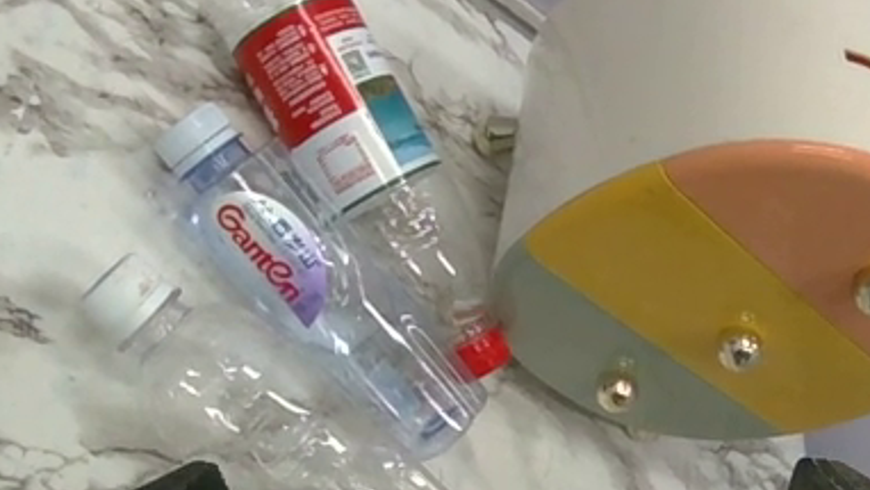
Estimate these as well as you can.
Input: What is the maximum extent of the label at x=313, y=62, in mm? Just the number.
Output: 91
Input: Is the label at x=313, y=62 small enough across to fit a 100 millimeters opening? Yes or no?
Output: yes
